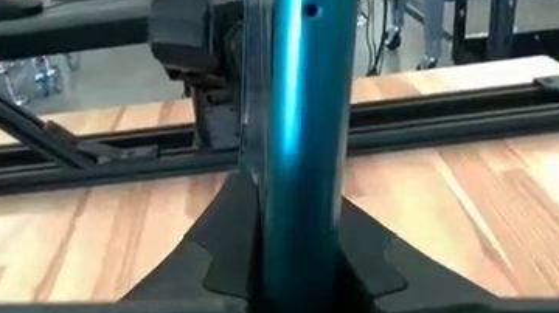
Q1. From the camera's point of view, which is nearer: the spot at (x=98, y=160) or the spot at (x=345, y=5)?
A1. The spot at (x=345, y=5).

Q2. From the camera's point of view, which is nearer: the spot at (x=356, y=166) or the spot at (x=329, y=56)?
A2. The spot at (x=329, y=56).

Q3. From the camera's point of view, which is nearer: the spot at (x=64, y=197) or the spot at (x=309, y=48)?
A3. The spot at (x=309, y=48).

